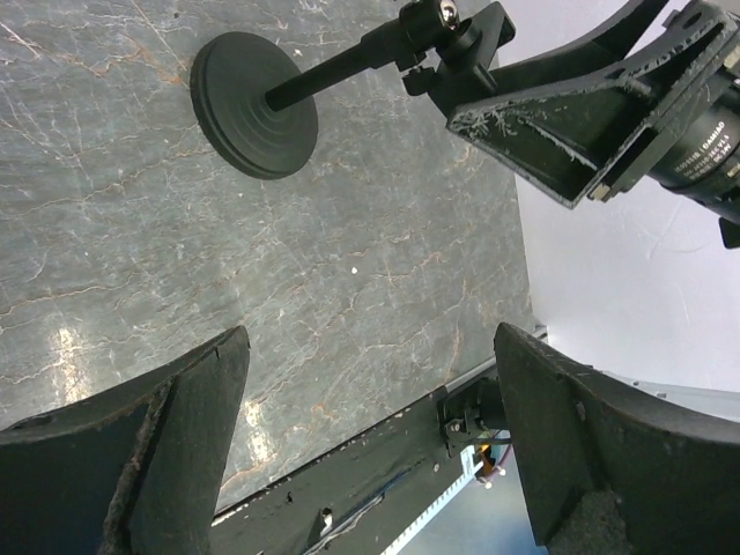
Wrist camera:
Query: How far off is the point at (194, 404) from whoever took this picture (inches)? Round it. Leave out the unit.
Result: 4
Query: Report the depth value at the motor housing at (701, 138). Measure in inches. Round it. Leave out the unit.
Result: 9
Query: How far off is the point at (149, 244) from whoever took this picture (inches)? Round it. Leave out the unit.
Result: 11
Query: What's the depth to the point at (401, 183) (inches)? Round it. Leave out the unit.
Result: 20
Query: distance camera the point at (7, 279)
Measure in inches. Round it. Leave out the unit.
Result: 9
Query: the camera and the point at (50, 434) less than 2 inches apart?
Result: no
Query: ok so the point at (28, 21) and the point at (692, 428), which one is further away from the camera in this shot
Result: point at (28, 21)
